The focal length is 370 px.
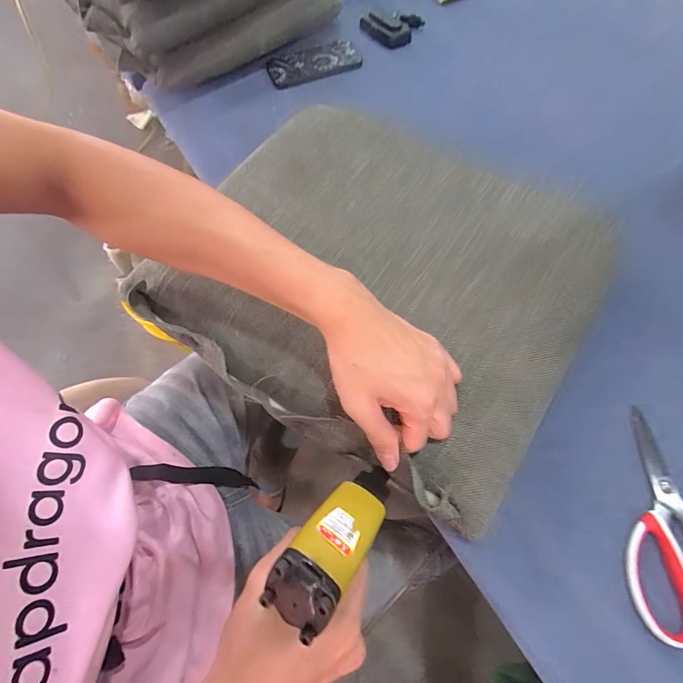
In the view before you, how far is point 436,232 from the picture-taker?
39.5 cm

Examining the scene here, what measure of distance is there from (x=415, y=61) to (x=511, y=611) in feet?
2.759

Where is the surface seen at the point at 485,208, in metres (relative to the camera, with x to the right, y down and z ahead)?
(0.160, -0.148, 0.406)

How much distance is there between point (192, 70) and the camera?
62.5cm

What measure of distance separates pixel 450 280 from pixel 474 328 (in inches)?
2.21

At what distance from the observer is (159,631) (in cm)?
33.4

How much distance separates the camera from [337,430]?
0.320m

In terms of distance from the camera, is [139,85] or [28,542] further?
[139,85]

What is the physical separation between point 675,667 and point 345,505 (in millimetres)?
292

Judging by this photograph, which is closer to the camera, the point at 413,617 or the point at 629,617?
the point at 629,617

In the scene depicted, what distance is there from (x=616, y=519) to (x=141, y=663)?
1.439 ft

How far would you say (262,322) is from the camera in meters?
0.367

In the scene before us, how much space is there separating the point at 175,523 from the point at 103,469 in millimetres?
127

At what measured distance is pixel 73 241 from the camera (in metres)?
1.430

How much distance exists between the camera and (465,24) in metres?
0.686

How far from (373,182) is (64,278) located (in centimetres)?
145.8

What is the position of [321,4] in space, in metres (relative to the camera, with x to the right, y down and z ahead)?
(-0.036, -0.603, 0.655)

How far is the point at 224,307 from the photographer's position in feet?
1.230

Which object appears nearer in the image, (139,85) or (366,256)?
(366,256)

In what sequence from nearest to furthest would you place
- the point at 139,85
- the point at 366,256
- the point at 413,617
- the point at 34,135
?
the point at 34,135 < the point at 366,256 < the point at 139,85 < the point at 413,617

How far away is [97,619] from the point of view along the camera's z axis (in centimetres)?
27.0

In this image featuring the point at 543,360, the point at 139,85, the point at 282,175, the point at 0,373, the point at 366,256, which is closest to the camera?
the point at 0,373

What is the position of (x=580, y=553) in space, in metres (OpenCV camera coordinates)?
(0.206, 0.183, 0.316)
